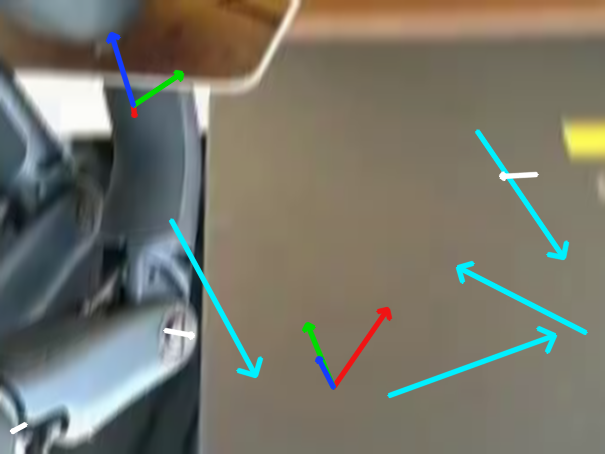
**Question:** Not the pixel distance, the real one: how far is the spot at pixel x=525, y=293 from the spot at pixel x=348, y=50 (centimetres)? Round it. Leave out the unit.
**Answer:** 13

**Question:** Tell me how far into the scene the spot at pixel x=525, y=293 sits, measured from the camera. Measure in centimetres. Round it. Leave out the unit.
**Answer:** 29

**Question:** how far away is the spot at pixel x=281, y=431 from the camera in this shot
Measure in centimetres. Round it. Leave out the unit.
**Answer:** 26

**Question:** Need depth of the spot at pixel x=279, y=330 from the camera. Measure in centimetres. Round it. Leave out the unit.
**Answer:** 28

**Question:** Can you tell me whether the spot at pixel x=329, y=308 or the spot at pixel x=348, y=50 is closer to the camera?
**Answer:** spot at pixel x=329, y=308

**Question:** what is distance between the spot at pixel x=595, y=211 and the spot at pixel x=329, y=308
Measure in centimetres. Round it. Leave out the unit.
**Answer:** 11

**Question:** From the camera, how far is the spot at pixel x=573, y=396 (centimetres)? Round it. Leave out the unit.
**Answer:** 28

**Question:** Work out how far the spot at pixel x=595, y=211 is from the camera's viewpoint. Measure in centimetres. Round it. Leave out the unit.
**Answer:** 31

